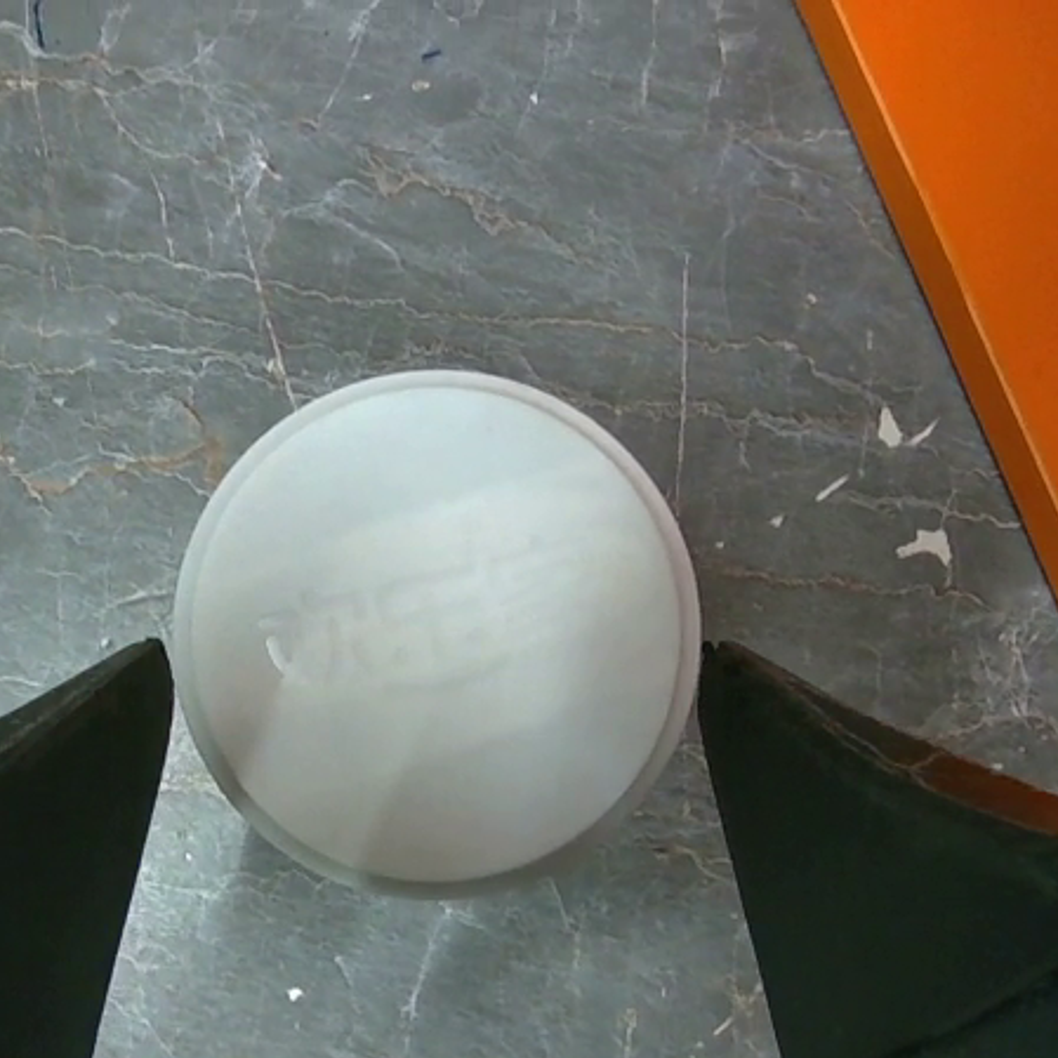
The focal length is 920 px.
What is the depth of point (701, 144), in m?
0.194
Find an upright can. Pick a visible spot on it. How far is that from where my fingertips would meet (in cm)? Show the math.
Where the fingertips would meet: pixel (431, 672), depth ≈ 14.9 cm
Upright can: pixel (437, 625), depth ≈ 11.3 cm
Forward = object depth − fingertip depth = 11.3 − 14.9 = -3.6 cm
Right of the fingertips ≈ 0.1 cm
Down from the fingertips ≈ -1.0 cm
Distance = √(forward² + right² + down²) = √((-3.6)² + 0.1² + (-1.0)²) = 3.7 cm
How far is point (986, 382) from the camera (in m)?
0.181
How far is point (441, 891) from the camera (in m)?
0.111
